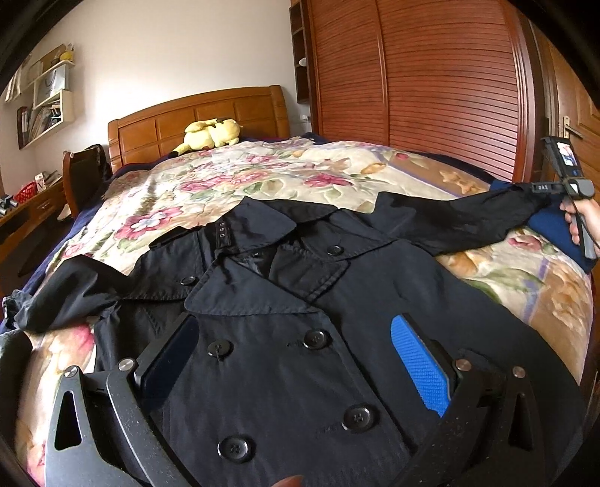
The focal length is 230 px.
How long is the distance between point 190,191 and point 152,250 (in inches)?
17.02

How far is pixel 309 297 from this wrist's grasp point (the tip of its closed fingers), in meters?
0.131

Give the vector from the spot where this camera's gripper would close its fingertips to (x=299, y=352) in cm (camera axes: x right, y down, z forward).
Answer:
(0.5, 5.6, 6.6)

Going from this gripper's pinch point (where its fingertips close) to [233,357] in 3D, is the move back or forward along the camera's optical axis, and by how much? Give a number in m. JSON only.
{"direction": "forward", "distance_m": 0.064}

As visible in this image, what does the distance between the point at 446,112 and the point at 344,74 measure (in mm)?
695

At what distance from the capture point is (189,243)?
36.2 centimetres

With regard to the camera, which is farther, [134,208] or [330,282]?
[134,208]

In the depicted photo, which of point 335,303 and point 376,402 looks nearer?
point 376,402

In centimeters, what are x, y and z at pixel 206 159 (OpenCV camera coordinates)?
(-49.6, -52.4, 116.5)

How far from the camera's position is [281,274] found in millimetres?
300

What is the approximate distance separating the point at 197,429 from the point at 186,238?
311 millimetres

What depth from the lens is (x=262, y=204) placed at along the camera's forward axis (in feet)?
1.392

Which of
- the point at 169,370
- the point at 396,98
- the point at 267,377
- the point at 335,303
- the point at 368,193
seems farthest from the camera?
the point at 396,98

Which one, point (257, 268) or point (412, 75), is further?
point (412, 75)

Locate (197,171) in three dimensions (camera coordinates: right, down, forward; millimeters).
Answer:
(-477, -396, 1015)

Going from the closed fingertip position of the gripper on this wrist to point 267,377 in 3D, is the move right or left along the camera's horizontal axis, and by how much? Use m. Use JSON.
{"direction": "left", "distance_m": 0.023}

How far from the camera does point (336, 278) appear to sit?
28.2cm

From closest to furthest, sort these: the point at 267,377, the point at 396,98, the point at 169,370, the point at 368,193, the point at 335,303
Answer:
the point at 169,370, the point at 267,377, the point at 335,303, the point at 368,193, the point at 396,98

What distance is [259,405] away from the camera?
151 mm

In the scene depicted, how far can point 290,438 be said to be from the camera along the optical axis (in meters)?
0.124

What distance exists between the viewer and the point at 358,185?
0.592m

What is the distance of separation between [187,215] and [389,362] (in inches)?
21.00

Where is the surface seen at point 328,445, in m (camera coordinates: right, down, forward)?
(0.023, 0.131, 0.114)

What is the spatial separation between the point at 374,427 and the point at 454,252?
0.296 meters

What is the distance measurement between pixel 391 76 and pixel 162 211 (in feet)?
3.527

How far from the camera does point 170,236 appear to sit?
376 millimetres

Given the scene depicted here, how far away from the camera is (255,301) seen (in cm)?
25.7
